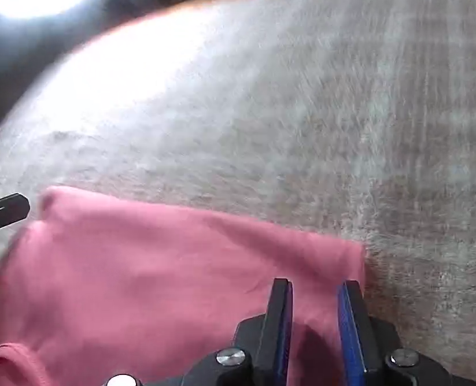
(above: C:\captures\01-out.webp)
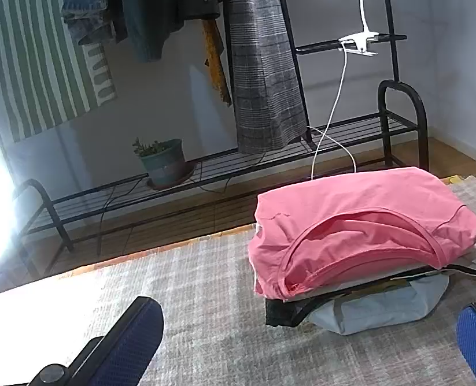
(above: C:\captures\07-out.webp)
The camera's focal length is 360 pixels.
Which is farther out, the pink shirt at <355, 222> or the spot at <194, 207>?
the spot at <194, 207>
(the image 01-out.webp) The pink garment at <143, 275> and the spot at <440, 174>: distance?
about 5.7 in
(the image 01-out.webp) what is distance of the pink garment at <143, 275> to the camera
about 6.3 in
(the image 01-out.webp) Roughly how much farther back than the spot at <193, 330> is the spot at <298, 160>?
about 1.7 in
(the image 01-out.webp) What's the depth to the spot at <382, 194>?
about 5.8 in
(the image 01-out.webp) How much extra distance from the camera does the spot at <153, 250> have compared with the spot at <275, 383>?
about 3.8 in
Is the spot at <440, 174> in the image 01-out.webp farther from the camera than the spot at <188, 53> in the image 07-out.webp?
no
